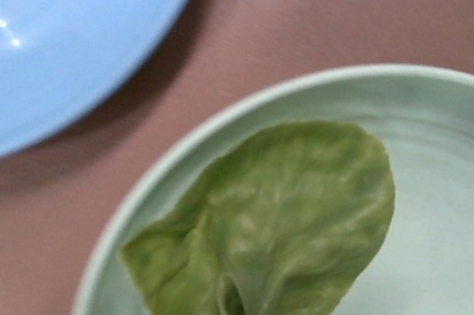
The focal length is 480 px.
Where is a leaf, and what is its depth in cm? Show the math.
Pixel: (273, 238)
Edge pixels: (184, 192), (345, 295)
Span in the image = sqrt((345 - 184)**2 + (295 - 192)**2) = 191 px
True span ~ 6.1 cm
Distance = focal length * true span / span in the image = 480 * 6.1 / 191 = 15.3 cm
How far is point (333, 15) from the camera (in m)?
0.167
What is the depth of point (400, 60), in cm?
17.0
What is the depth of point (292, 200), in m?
0.151
